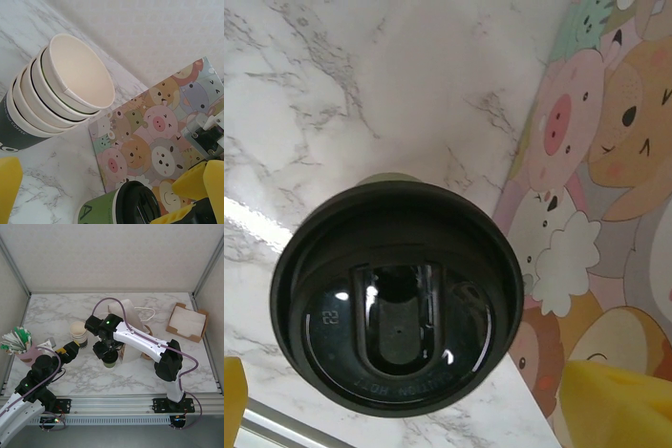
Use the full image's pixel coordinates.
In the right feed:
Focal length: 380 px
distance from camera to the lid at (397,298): 11 cm
